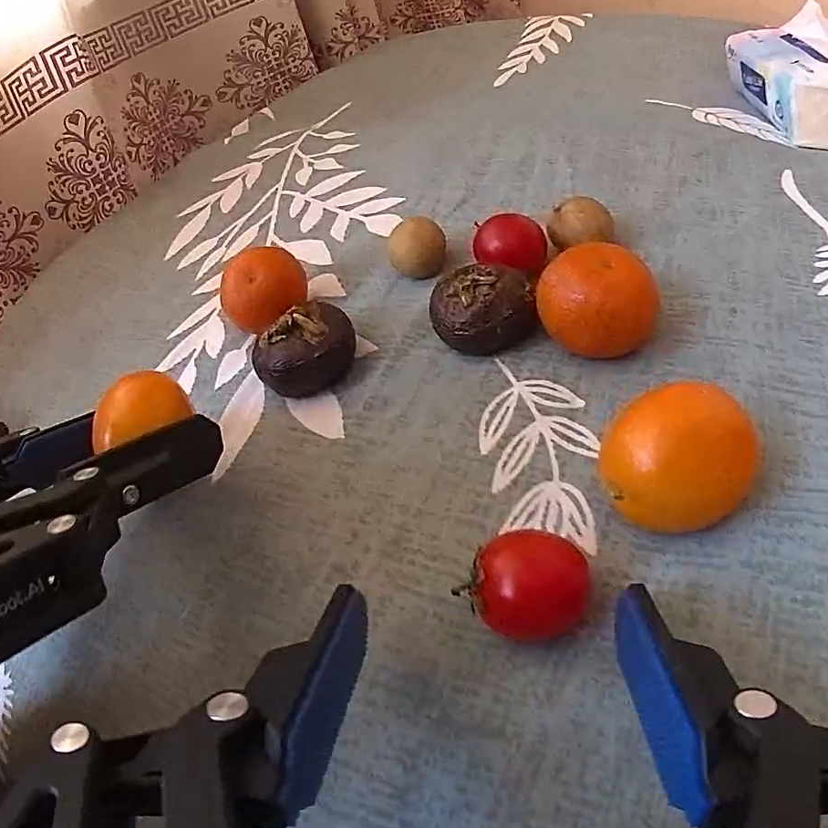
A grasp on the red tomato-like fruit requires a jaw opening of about 2.9 cm.
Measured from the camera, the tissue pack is 22.1 cm away.
